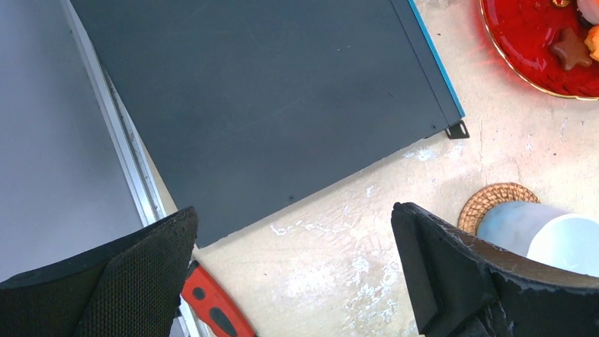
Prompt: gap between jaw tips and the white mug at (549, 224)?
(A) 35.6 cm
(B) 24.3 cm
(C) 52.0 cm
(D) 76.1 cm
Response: B

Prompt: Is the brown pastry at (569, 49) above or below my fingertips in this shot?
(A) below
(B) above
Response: B

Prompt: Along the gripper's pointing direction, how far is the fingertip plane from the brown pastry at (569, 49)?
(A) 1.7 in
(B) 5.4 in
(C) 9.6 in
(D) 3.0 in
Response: C

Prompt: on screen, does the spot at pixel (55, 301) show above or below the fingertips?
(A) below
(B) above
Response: A

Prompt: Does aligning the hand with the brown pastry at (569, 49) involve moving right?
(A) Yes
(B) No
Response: A

